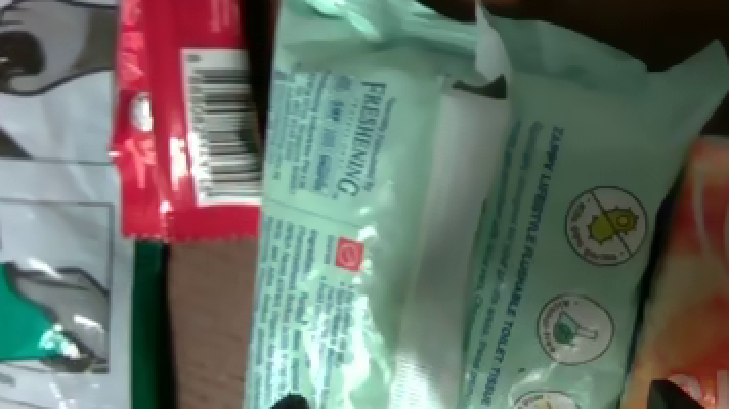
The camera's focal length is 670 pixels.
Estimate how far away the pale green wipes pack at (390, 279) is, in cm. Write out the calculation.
Actual span: about 6.6 cm
Endpoints: (261, 254), (630, 328)
Apparent span = sqrt((630 - 261)^2 + (328 - 254)^2) = 376 px
Depth = focal length * actual span / apparent span = 670 * 6.6 / 376 = 11.8 cm
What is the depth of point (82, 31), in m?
0.139
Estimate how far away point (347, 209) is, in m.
0.115
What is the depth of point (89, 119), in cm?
14.1
